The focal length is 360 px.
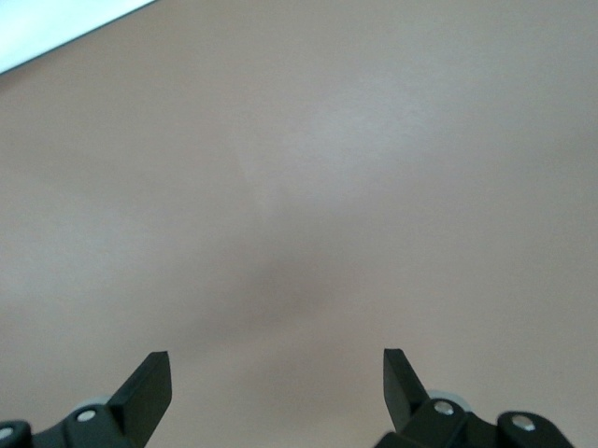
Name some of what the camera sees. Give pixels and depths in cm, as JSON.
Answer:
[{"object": "pale strip", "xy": [56, 24], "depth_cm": 55.4}]

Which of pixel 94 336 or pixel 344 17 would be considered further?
pixel 94 336

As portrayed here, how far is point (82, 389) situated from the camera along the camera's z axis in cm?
63.1

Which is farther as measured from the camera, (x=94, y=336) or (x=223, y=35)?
(x=94, y=336)

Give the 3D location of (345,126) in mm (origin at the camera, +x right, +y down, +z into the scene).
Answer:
(67, -152, 553)

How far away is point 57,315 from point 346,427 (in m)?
0.534

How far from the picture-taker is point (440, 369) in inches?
23.33

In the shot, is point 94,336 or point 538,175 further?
point 94,336

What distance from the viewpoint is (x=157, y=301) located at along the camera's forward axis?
60.4 centimetres

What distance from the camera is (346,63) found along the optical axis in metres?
0.539

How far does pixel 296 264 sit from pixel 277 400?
0.789 ft

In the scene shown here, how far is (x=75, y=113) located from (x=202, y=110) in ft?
0.689

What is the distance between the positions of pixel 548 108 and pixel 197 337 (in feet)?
2.151

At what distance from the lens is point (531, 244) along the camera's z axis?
1.832 ft

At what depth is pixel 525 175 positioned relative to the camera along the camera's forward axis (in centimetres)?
54.5

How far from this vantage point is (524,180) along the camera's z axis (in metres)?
0.546

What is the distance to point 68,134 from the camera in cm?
58.1

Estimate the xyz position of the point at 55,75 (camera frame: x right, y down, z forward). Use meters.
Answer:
(-0.391, -0.240, 0.570)
